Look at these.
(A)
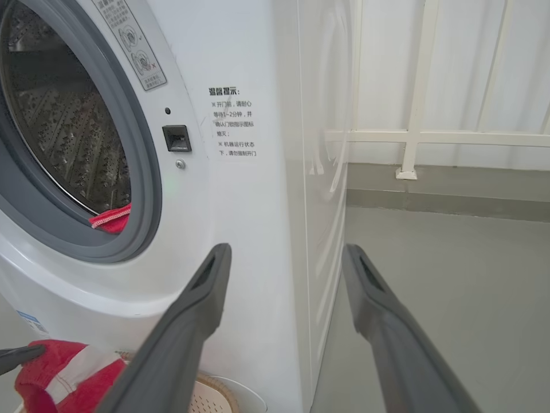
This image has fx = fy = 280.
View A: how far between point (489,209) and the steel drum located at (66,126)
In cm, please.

115.2 cm

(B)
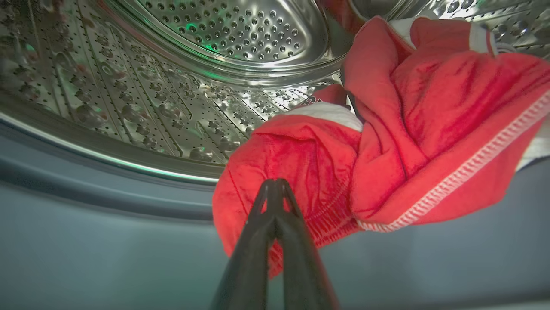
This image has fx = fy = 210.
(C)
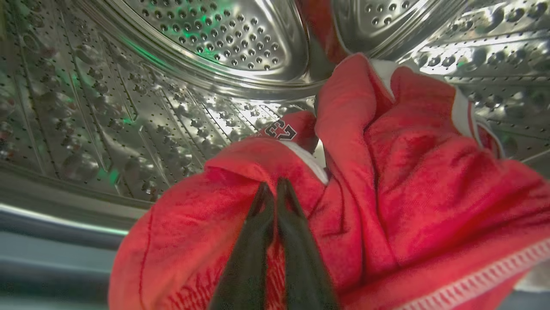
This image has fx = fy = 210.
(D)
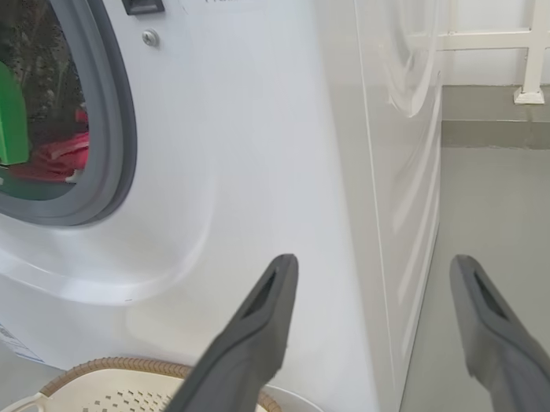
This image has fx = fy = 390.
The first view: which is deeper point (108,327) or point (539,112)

point (539,112)

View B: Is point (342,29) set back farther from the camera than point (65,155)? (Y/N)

Y

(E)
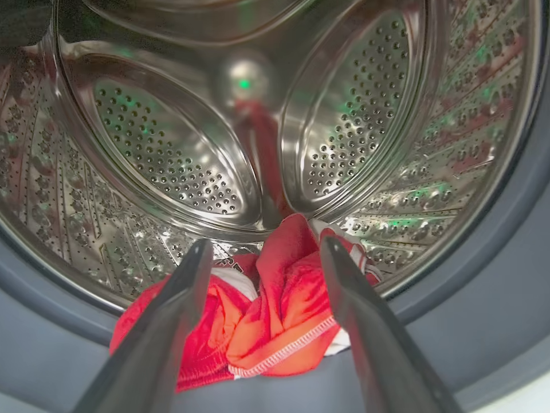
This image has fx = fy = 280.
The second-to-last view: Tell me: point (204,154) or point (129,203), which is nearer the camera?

point (204,154)

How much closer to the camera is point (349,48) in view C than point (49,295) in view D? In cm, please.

15.1 cm

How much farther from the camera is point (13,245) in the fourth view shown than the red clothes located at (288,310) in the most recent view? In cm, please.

23.5 cm

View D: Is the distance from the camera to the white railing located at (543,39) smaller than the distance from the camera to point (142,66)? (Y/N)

N

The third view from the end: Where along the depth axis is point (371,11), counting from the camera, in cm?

24.8 cm

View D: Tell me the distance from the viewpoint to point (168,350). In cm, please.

39.7 cm

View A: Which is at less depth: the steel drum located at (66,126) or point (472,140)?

the steel drum located at (66,126)

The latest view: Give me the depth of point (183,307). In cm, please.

7.9 cm

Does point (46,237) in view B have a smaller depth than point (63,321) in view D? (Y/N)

Y

